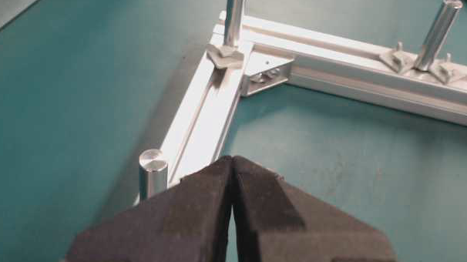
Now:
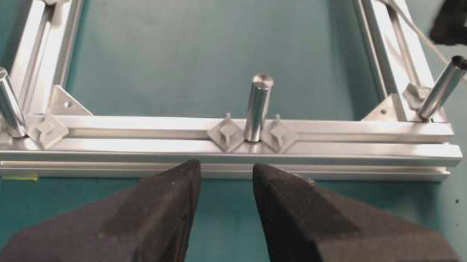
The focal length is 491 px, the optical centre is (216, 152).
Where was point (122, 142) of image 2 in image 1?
out of view
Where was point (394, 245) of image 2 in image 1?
on the gripper
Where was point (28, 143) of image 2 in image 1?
out of view
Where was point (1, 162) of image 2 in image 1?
out of view
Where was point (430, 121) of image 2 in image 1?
out of view
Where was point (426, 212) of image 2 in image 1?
out of view
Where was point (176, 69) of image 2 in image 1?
out of view
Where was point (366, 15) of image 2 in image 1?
out of view
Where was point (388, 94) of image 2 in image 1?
out of view
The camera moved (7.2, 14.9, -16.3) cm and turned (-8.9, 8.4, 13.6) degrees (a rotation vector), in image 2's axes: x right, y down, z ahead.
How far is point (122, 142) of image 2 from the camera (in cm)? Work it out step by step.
In image 1: out of view, so can't triangulate
Estimated depth ≈ 31.6 cm
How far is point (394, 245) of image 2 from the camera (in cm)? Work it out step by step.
In image 1: it moves with the camera, so can't triangulate
Estimated depth ≈ 7.5 cm
